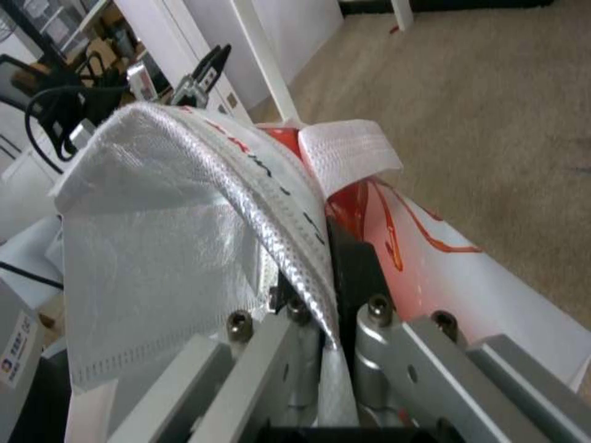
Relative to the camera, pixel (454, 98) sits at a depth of seventy-nine centimetres.
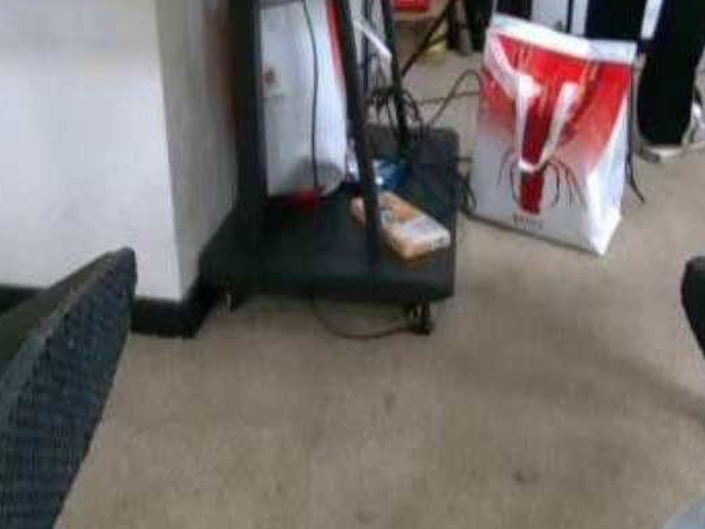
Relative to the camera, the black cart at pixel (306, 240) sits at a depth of one hundred thirteen centimetres.
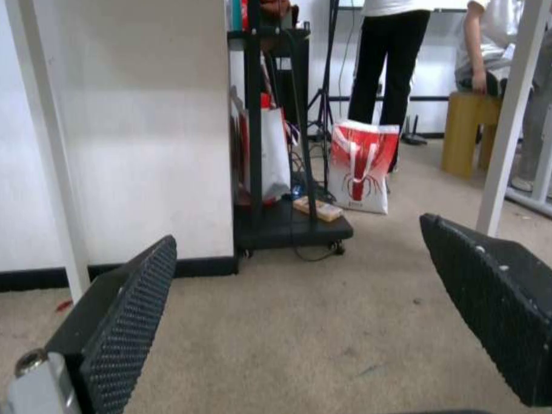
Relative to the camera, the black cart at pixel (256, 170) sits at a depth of ninety-seven centimetres.
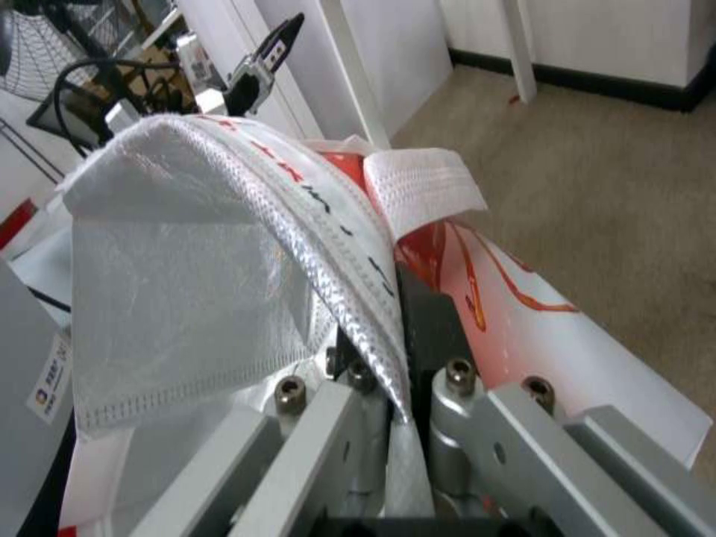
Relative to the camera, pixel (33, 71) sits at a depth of one hundred fifteen centimetres.
